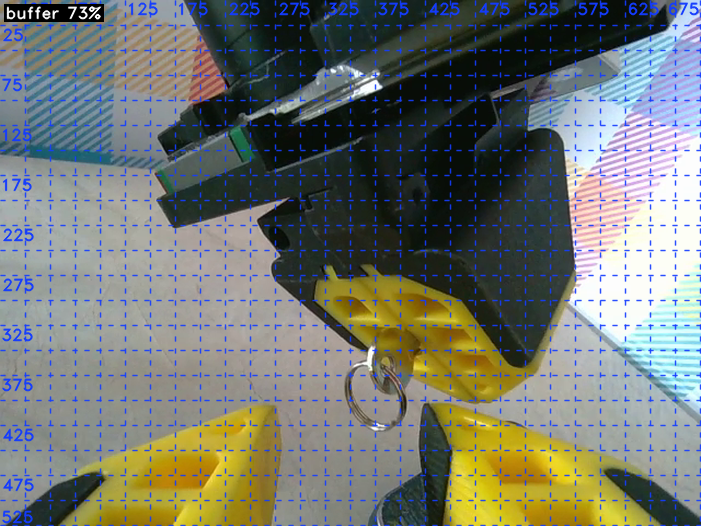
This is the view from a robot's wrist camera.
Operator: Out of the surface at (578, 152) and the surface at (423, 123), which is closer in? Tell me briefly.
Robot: The nearer one is the surface at (423, 123).
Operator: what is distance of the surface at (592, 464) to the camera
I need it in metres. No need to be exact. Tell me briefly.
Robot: 0.06 metres from the camera.
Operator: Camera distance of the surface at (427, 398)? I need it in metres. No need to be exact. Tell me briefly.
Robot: It's 0.37 metres away.
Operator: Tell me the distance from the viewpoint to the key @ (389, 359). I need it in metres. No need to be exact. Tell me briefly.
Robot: Around 0.10 metres.
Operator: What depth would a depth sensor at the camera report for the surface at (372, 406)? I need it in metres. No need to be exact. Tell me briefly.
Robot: The surface at (372, 406) sits about 0.34 metres away.
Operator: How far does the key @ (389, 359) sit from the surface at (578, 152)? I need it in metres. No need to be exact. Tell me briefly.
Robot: Best guess: 0.64 metres.
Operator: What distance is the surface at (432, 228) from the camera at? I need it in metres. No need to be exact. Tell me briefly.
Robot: About 0.08 metres.
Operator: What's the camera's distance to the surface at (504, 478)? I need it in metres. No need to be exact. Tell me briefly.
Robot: Roughly 0.07 metres.
